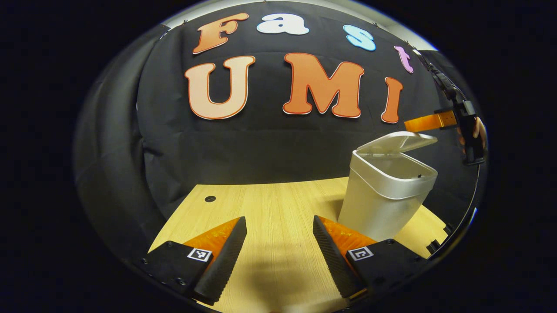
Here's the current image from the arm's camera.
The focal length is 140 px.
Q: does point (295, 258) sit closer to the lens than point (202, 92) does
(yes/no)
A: yes
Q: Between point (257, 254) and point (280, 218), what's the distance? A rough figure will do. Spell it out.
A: one hundred eighty-three millimetres
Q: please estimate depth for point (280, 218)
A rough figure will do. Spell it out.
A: four hundred seventy-four millimetres
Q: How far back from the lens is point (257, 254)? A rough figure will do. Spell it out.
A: three hundred seventeen millimetres
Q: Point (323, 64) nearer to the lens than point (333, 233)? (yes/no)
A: no
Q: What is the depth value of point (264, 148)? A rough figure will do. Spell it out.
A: six hundred two millimetres
